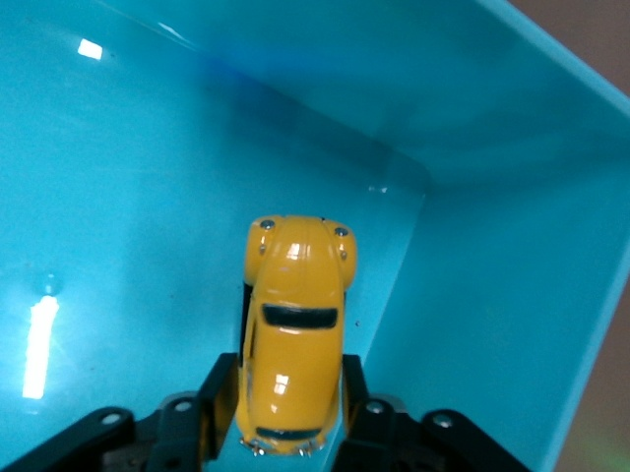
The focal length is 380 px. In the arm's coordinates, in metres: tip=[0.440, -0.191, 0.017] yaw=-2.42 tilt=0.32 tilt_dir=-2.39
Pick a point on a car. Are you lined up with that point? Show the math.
Car: at (292, 334)
Going straight down, the gripper lands at: (292, 375)
Gap right in the image ≈ -0.003 m
Gap up in the image ≈ 0.025 m
Image right, in the arm's axes = (cos(yaw), sin(yaw)) = (cos(-2.42), sin(-2.42)) = (-0.751, -0.661)
Image up, in the arm's axes = (-sin(yaw), cos(yaw)) = (0.661, -0.751)
Move = gap right × image right + gap up × image up = -0.003 × (-0.751, -0.661) + 0.025 × (0.661, -0.751) = (0.019, -0.017) m
New position = tip + move = (0.440, -0.191) + (0.019, -0.017) = (0.459, -0.208) m
Distance to move = √(0.019² + (-0.017)²) = 0.025 m
Lined up (within 0.02 m)? 0.025 ≥ 0.02, so no
